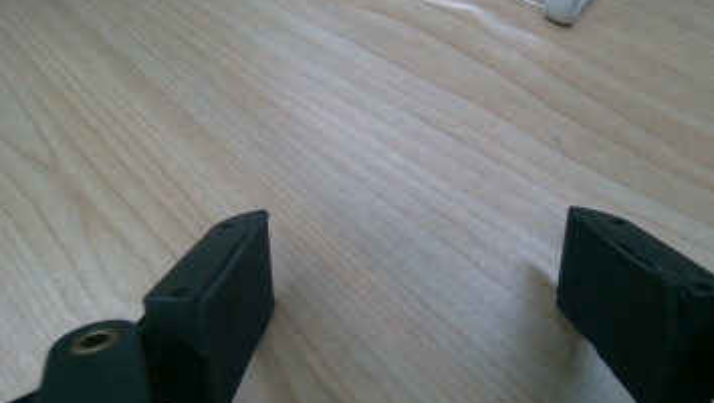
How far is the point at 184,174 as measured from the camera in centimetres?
12.7

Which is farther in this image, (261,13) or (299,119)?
(261,13)

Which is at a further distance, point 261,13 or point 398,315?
point 261,13

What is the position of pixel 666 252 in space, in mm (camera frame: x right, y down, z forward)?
(50, 8, 68)

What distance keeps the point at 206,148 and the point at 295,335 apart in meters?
0.063

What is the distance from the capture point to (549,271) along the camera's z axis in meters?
0.107

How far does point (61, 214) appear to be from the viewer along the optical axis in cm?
12.1

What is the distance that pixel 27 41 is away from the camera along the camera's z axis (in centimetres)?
15.9

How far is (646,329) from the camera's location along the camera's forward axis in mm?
64

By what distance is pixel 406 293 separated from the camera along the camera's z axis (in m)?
0.106

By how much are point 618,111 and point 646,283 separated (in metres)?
0.087

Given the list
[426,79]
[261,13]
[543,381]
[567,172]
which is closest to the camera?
[543,381]

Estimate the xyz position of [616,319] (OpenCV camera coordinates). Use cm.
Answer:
(4.4, 2.0, 7.1)

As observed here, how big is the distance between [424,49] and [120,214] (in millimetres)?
107

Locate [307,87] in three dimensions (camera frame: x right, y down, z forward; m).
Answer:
(-0.016, -0.036, 0.142)

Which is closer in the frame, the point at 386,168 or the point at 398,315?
the point at 398,315

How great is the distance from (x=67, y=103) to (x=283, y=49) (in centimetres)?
7.0

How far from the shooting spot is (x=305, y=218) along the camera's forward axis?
0.118 metres

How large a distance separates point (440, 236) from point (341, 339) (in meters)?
0.036

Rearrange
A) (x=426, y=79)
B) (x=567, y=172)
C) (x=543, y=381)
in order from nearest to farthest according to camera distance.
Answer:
(x=543, y=381)
(x=567, y=172)
(x=426, y=79)

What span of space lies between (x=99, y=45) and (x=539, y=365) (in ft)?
0.558

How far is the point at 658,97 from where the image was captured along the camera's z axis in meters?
0.133

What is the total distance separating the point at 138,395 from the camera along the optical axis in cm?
5.2
